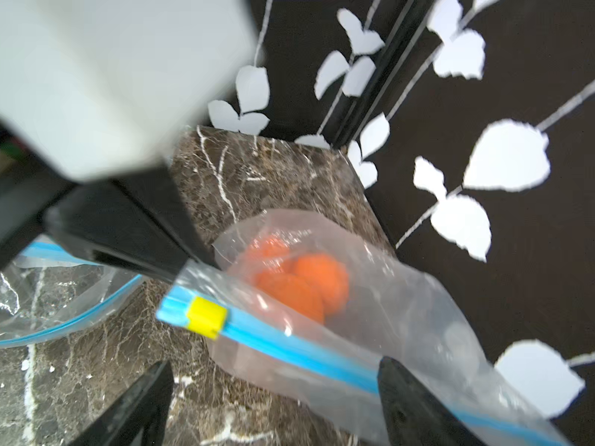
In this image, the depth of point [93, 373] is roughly 20.8 cm.
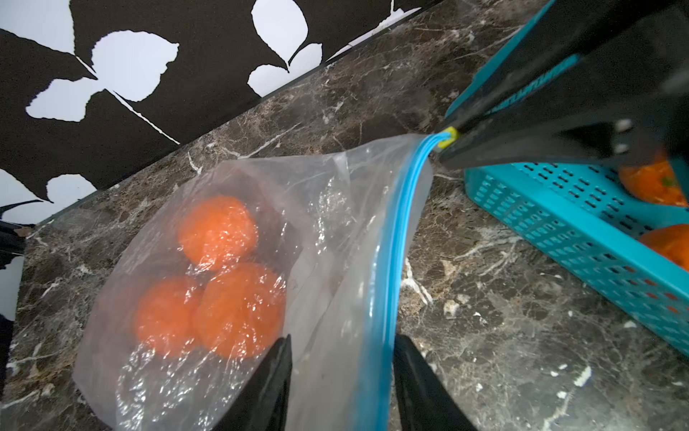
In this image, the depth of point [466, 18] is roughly 38.1 cm.
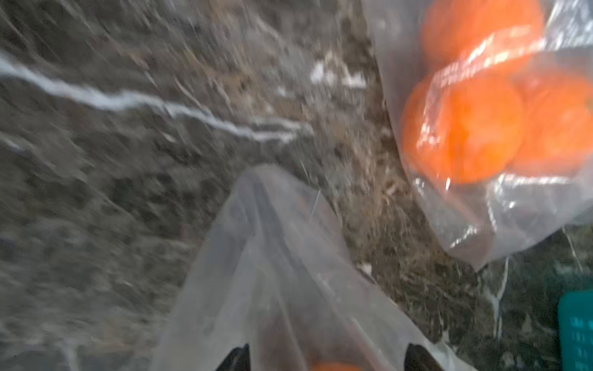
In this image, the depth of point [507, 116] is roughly 15.2 cm.
